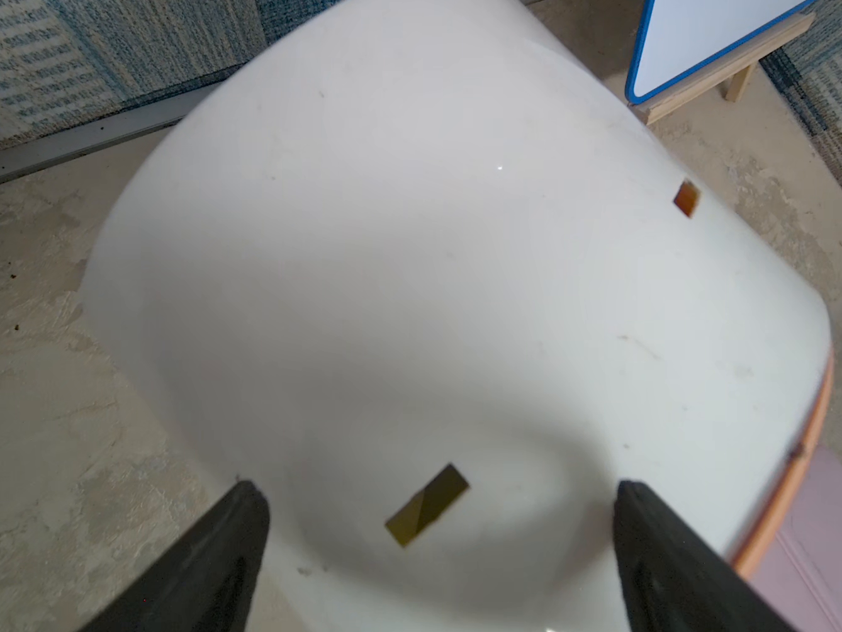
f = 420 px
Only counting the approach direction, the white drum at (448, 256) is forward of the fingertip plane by 4 centimetres.
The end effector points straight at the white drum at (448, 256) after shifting 0 centimetres to the right and 4 centimetres up.
